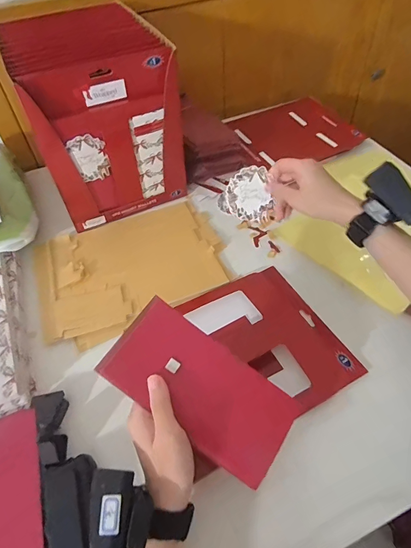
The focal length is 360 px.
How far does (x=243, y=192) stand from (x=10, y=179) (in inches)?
15.59

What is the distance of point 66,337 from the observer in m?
0.47

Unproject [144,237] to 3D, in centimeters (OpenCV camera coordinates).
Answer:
(-9.8, -5.8, 57.5)

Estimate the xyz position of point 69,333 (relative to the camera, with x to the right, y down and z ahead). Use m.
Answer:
(-0.180, 0.079, 0.475)

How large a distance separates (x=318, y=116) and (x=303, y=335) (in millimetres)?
525

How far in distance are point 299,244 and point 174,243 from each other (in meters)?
0.20

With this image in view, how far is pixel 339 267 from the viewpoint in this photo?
51.9 cm

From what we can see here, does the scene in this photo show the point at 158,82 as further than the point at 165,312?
Yes

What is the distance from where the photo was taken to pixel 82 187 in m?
0.54

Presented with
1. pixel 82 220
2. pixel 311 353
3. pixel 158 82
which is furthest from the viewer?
pixel 82 220

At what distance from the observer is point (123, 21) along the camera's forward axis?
53.3 centimetres

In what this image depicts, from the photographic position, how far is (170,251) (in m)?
0.56

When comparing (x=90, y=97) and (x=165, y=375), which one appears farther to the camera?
(x=90, y=97)

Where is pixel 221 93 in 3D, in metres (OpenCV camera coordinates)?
(0.034, -0.398, 0.797)

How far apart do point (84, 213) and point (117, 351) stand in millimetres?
312

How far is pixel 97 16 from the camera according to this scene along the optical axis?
55.6cm

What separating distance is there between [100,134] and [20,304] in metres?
0.26

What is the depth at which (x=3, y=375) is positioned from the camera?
1.365 ft

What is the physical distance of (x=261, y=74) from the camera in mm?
777

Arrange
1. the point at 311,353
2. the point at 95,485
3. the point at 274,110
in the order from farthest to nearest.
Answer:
1. the point at 274,110
2. the point at 311,353
3. the point at 95,485

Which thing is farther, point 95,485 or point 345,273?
point 345,273

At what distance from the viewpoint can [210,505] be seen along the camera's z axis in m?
0.35

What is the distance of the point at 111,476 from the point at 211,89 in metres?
0.76
